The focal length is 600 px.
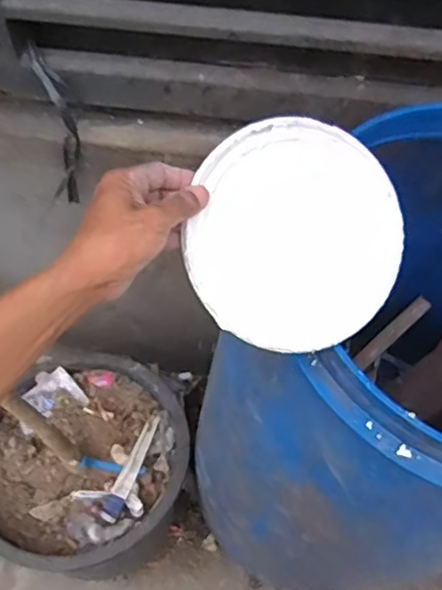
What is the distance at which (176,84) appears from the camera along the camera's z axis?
0.803 metres

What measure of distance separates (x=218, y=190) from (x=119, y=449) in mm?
830

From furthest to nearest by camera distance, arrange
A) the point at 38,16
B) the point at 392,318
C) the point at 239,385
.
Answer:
the point at 392,318, the point at 38,16, the point at 239,385

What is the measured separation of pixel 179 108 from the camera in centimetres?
82.4

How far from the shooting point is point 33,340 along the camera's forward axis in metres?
0.384

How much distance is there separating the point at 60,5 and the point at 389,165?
1.503 ft

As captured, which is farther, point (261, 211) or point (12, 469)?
point (12, 469)

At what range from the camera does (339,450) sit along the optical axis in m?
0.548

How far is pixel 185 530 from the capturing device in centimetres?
135.7

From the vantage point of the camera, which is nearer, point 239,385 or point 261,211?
point 261,211

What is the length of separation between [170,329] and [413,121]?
93.7 centimetres

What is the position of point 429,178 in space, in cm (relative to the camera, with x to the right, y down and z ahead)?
(28.7, -15.9, 82.2)

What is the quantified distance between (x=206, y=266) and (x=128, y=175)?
0.290 feet

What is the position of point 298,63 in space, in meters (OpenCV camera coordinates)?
(0.102, -0.301, 0.796)

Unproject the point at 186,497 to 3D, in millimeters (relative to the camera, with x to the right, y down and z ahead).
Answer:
(-80, 476, 1404)

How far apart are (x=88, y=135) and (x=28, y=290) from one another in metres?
0.554

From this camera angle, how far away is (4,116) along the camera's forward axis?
2.862ft

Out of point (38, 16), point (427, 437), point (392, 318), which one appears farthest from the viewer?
point (392, 318)

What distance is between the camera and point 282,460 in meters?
0.622

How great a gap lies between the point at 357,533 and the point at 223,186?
0.395 metres

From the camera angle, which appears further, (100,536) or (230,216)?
(100,536)

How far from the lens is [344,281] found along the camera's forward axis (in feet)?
1.610

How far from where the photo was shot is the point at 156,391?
3.988 ft
